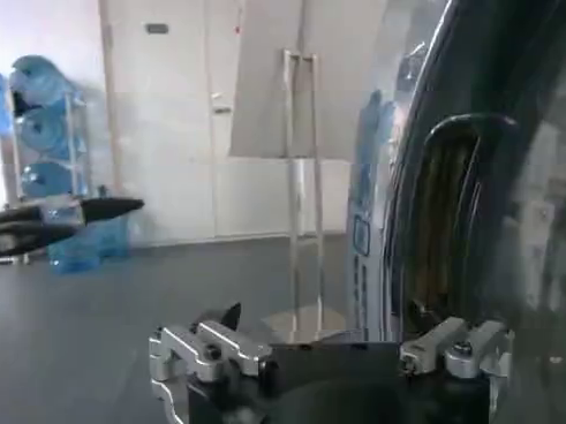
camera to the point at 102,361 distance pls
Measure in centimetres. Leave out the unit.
139.1
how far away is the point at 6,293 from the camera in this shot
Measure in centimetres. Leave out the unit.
224.7
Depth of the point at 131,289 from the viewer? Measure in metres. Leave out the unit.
2.217
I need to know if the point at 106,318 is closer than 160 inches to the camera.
Yes.
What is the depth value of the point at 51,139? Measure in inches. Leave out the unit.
114.5
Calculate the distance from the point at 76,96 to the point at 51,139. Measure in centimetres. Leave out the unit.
50.0
